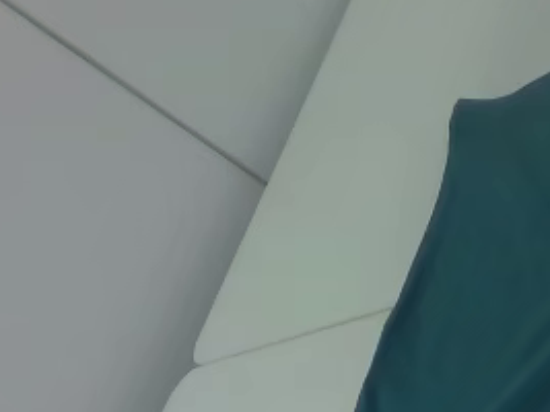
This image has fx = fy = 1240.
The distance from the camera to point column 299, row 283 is 869 millimeters.
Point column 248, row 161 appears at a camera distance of 1083 millimeters.
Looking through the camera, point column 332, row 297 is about 811 millimeters away.
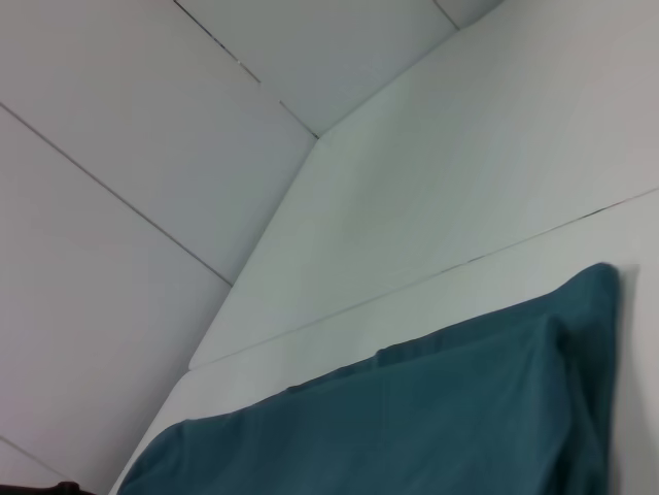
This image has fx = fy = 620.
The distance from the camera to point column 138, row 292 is 1029 millimeters.
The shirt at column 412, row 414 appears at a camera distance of 449 millimeters.
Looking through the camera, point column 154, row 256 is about 1058 millimeters away.
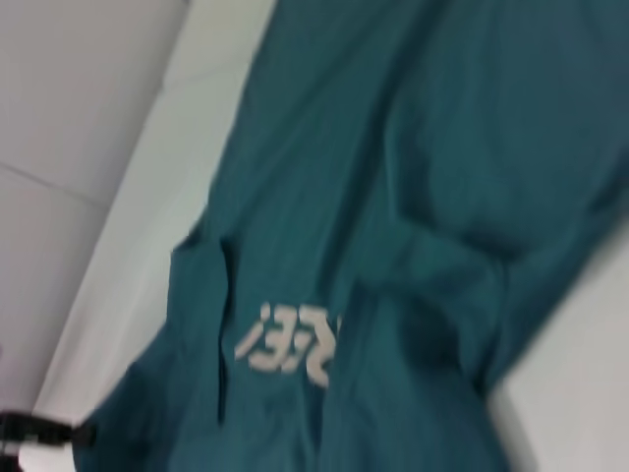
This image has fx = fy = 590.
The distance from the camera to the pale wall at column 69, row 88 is 932 millimeters.
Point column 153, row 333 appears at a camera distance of 676 millimeters.
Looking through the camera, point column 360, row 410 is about 372 millimeters away.
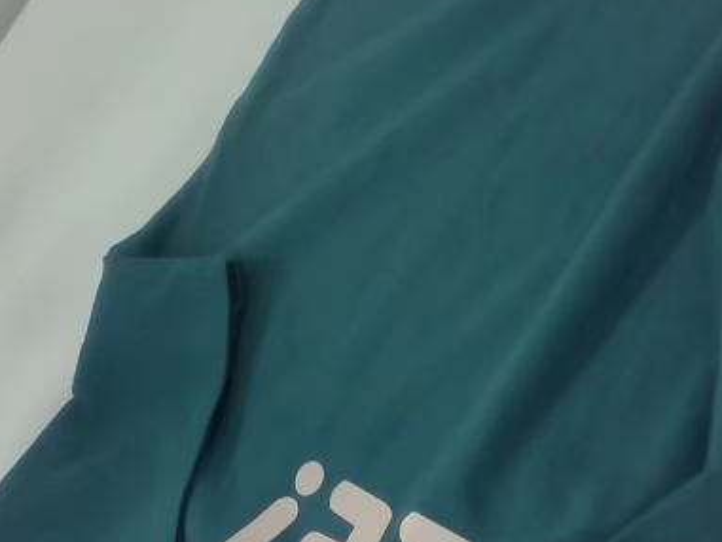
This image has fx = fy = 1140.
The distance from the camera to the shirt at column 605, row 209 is 387 millimeters.
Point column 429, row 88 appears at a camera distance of 493 millimeters.
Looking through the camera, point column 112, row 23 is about 716 millimeters away.
